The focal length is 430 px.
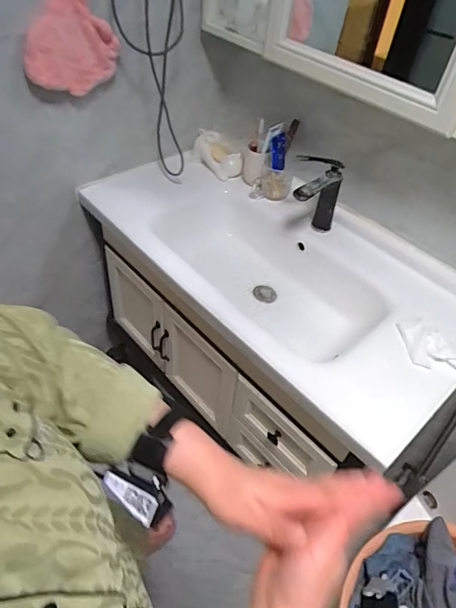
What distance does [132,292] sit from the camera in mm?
1179

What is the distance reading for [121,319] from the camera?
4.394 ft

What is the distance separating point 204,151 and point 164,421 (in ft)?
3.123

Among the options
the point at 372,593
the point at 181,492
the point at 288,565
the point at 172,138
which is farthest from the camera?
the point at 181,492

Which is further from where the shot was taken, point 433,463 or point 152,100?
point 433,463

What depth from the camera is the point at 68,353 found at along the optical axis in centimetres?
43.7

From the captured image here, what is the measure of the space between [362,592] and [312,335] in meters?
0.486

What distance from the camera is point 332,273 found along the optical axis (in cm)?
110.2

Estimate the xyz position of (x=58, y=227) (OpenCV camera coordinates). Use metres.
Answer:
(-0.446, -0.201, 1.137)

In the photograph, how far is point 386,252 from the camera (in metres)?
1.027

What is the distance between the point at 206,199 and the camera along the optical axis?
47.18 inches

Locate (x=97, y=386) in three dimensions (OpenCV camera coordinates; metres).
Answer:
(-0.128, 0.081, 0.424)

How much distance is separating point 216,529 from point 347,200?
1.047 metres

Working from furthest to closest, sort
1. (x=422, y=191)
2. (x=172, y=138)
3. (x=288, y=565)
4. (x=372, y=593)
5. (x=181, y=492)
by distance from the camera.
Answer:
(x=181, y=492) > (x=172, y=138) > (x=422, y=191) > (x=372, y=593) > (x=288, y=565)

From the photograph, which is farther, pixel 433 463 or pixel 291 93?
pixel 433 463

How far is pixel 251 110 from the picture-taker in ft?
3.898

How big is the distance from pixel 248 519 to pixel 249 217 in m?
0.896

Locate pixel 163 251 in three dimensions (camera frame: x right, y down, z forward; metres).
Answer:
(-0.156, -0.128, 1.047)

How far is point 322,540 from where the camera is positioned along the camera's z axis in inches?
13.16

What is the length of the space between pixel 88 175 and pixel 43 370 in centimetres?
79.2

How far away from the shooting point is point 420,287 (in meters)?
1.004

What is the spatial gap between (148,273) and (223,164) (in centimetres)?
39.9

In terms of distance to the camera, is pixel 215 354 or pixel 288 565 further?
pixel 215 354
